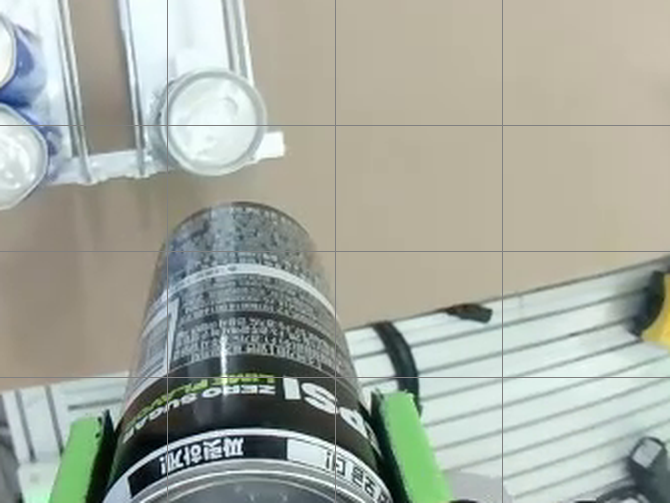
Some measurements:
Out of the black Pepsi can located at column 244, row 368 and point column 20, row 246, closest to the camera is the black Pepsi can located at column 244, row 368.
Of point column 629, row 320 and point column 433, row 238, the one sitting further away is point column 629, row 320.
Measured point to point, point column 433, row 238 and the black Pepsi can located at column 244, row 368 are 44.5 centimeters apart.
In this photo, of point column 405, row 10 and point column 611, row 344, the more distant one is point column 611, row 344.
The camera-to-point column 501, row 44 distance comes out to 55.3 centimeters.
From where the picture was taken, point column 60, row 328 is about 49.1 centimeters away.
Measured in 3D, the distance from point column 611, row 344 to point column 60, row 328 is 60.7 centimeters.
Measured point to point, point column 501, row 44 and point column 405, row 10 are 8.5 centimeters apart.
